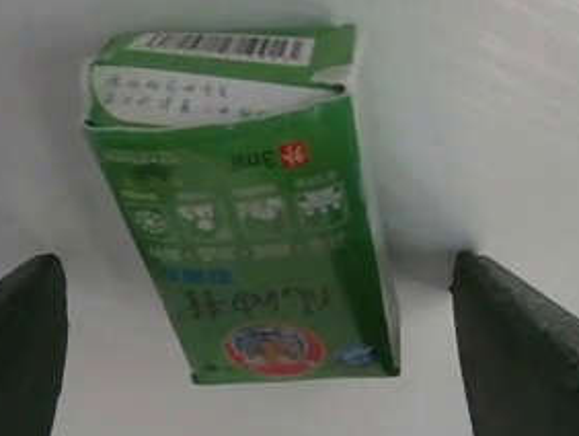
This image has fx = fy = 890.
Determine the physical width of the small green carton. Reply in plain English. 3.3 cm
